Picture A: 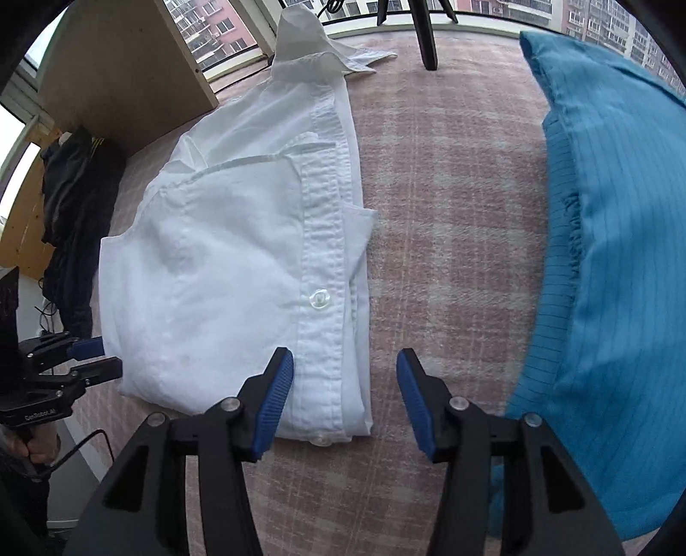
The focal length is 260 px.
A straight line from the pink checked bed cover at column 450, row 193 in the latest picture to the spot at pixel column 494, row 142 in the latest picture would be 6.2 cm long.
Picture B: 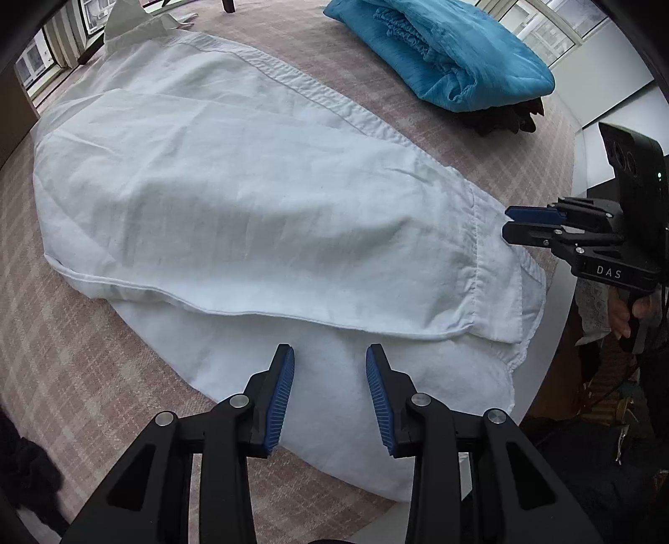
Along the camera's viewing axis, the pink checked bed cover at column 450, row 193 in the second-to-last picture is 14.4 cm out.
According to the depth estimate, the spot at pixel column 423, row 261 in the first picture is 13.8 cm from the camera.
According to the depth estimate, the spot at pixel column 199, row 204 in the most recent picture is 11.6 cm from the camera.
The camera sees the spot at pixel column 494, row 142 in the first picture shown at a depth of 14.5 cm.
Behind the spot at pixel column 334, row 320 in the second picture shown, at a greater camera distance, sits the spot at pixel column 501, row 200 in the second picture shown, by 8.2 cm.
